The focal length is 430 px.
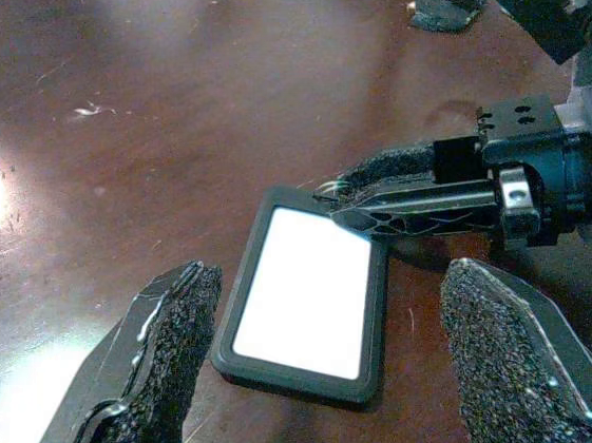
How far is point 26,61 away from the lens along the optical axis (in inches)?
11.71

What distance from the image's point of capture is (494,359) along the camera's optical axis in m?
0.080

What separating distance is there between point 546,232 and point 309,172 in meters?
0.121

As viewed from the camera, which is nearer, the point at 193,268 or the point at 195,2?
the point at 193,268

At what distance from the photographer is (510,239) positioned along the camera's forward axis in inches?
6.81

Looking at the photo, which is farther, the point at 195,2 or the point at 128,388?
the point at 195,2

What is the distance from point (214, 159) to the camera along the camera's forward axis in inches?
9.79

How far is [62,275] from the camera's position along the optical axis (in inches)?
7.67

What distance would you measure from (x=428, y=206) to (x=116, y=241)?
0.148 meters

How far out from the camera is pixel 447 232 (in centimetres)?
18.7

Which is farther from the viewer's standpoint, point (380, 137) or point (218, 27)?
point (218, 27)

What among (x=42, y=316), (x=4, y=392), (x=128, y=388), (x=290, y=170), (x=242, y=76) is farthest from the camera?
(x=242, y=76)

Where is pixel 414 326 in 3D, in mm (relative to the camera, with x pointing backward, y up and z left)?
(-192, -46, -52)

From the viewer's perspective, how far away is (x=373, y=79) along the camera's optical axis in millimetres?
309

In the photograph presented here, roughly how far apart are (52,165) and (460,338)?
0.233m

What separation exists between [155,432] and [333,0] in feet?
1.292

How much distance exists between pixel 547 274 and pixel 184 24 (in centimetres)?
30.8

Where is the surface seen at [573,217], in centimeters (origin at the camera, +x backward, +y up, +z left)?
(-17.1, 0.1, -10.9)

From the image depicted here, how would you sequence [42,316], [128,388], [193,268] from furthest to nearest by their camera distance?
[42,316], [193,268], [128,388]

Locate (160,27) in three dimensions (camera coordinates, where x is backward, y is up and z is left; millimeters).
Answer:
(-335, 153, 106)

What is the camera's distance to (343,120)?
0.911 feet

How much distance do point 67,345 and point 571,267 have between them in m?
0.237

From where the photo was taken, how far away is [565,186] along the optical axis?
0.167 meters
